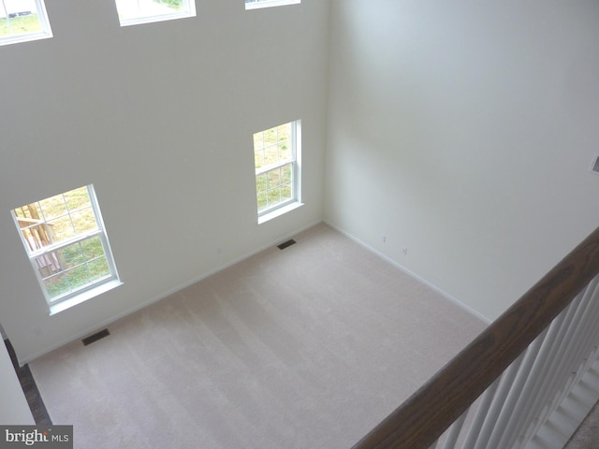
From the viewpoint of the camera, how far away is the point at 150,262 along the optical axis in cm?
577

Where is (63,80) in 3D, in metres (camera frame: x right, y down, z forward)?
(-2.21, -1.34, 4.27)

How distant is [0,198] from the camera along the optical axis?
4.34 m

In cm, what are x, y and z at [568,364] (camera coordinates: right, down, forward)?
(86, 45, 146)

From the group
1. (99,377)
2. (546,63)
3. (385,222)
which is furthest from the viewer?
(385,222)

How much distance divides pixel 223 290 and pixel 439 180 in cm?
317

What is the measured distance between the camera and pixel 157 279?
5.97 meters

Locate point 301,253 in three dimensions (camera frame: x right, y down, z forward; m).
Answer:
(0.04, 0.45, 6.93)

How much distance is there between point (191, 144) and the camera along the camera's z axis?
215 inches

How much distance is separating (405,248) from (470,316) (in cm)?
123

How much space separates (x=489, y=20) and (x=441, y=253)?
9.14 ft

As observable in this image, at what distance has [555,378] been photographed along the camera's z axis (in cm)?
139

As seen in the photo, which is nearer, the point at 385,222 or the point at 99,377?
the point at 99,377

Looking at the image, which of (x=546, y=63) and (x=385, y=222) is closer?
(x=546, y=63)

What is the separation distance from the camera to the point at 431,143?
549cm

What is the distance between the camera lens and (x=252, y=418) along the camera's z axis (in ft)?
15.1

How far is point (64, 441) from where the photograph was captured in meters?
4.41

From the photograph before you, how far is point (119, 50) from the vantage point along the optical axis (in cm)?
448

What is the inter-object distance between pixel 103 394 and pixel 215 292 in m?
1.87

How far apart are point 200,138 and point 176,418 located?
312cm

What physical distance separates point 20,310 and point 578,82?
6011 mm

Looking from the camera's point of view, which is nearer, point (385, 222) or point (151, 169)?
point (151, 169)

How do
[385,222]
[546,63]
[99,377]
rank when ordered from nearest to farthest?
[546,63]
[99,377]
[385,222]
